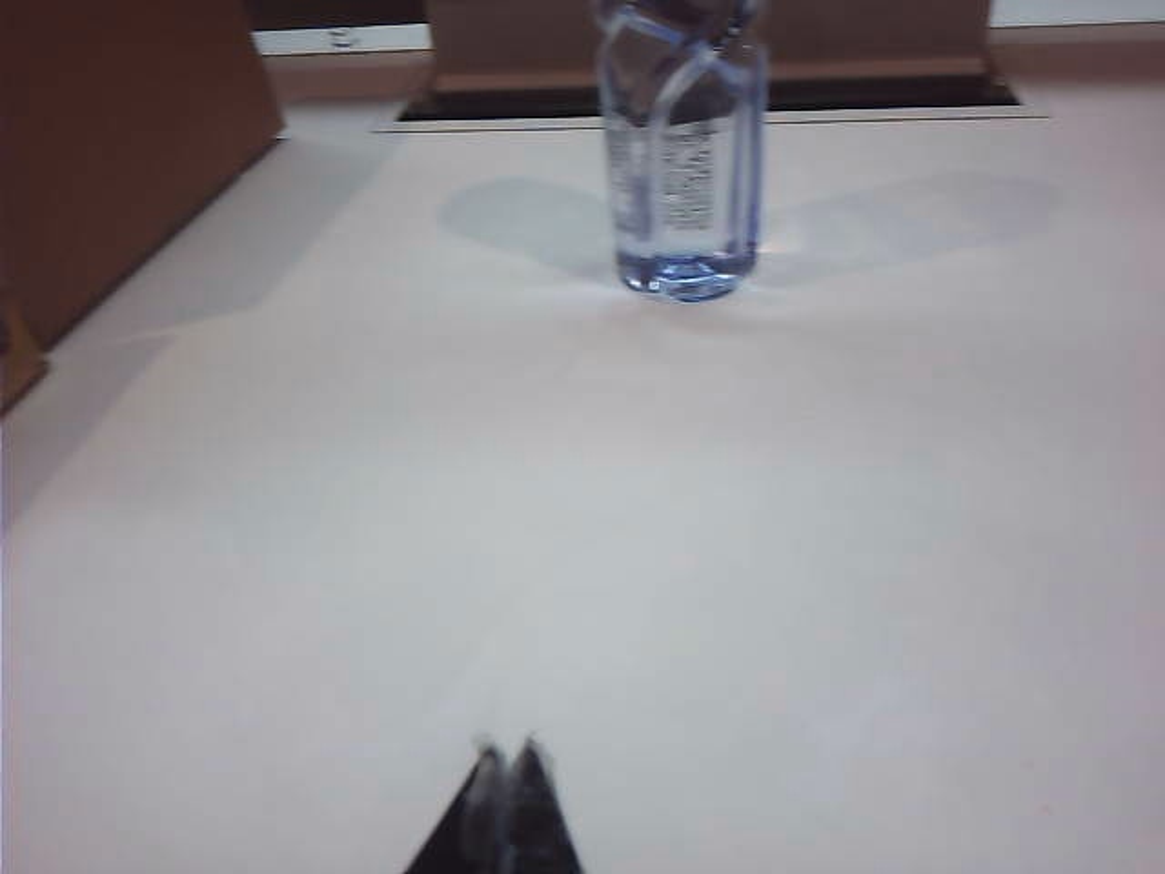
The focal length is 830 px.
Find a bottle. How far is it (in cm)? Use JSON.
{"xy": [681, 62], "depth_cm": 28.6}
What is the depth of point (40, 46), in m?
0.342
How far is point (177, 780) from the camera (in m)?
0.204
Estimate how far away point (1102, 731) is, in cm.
19.5
